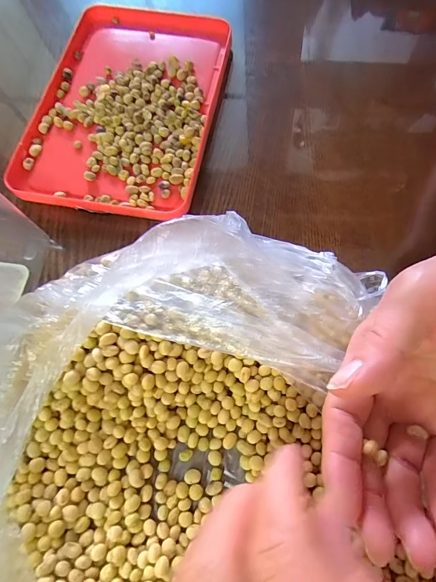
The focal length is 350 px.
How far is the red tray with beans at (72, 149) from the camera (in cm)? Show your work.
Edge pixels: (147, 10), (91, 212)
Real span ≈ 17.3 cm
Apparent span = √((147 - 91)² + (212 - 10)²) = 210 px
Distance = focal length × real span / apparent span = 350 × 17.3 / 210 = 28.8 cm
